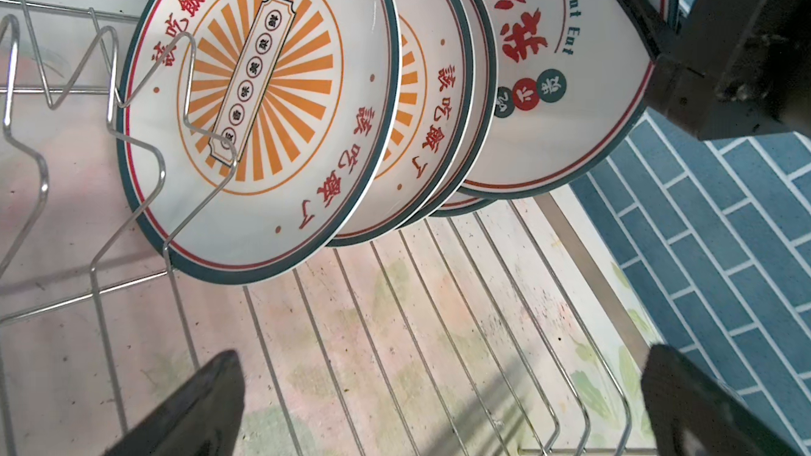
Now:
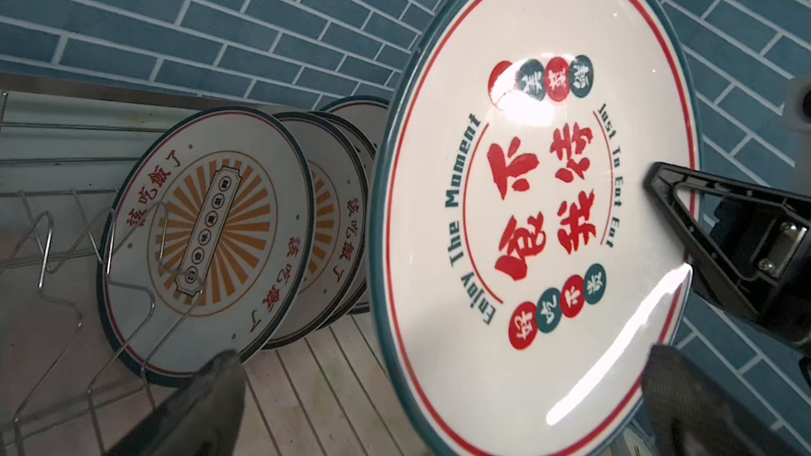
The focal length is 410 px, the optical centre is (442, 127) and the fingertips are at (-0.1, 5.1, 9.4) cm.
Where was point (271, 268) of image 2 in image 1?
[331, 146]
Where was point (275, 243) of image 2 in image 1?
[338, 112]
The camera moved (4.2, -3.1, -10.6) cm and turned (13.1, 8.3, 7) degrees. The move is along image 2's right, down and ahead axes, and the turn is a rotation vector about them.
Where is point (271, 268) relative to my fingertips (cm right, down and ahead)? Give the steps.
Same point in image 1: (331, 146)
Lens distortion: small
With the camera's turn undone = (331, 146) rotated by (-13.1, -8.3, -7) degrees = (267, 265)
Disparity in x = 267 - 271 = -4 px, too small to triangulate
Depth ≈ 28.4 cm
Right of the camera ≈ -11.8 cm
Down from the camera ≈ 9.1 cm
From the fingertips = (right, down, depth) - fingertips = (-11.8, 9.1, 28.4) - (-0.1, 5.1, 9.4) = (-11.7, 4.0, 19.0) cm
If I closed now, would that point be between the fingertips? no
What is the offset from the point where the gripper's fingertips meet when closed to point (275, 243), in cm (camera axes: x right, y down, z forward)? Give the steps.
Same point in image 1: (338, 112)
Lens distortion: small, but non-square pixels can throw off triangulation
Depth ≈ 29.0 cm
Right of the camera ≈ -11.8 cm
Down from the camera ≈ 7.6 cm
From the fingertips = (right, down, depth) - fingertips = (-11.8, 7.6, 29.0) - (-0.1, 5.1, 9.4) = (-11.7, 2.5, 19.6) cm
If I closed now, would that point be between the fingertips? no
